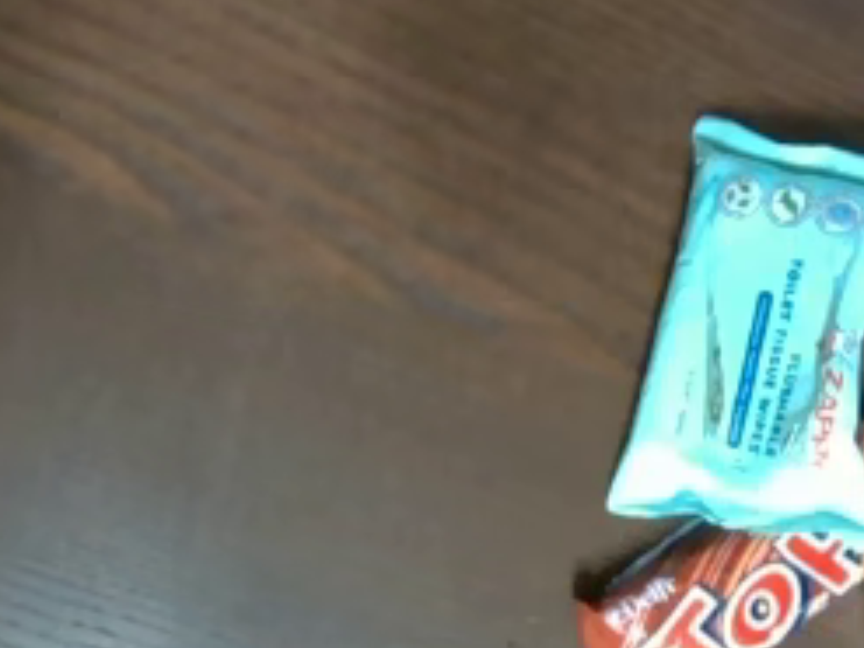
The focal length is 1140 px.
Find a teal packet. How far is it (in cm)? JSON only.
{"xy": [813, 218], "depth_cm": 34.6}
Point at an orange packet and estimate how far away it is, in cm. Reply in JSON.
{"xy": [704, 604], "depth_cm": 36.1}
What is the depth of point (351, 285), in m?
0.36
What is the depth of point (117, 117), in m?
0.34
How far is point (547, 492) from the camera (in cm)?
37.5
